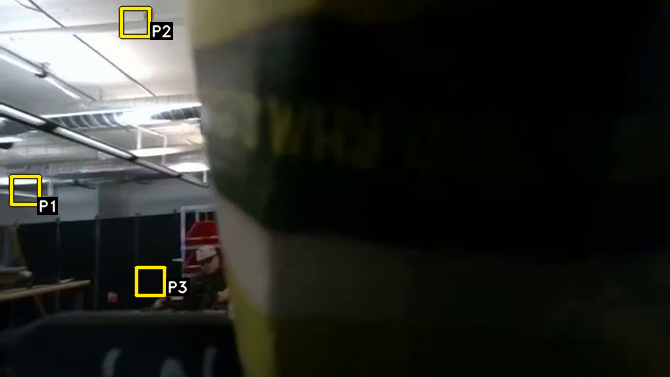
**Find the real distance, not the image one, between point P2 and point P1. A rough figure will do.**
3.3 meters

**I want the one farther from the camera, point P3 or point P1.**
point P1

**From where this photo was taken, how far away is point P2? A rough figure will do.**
2.7 meters

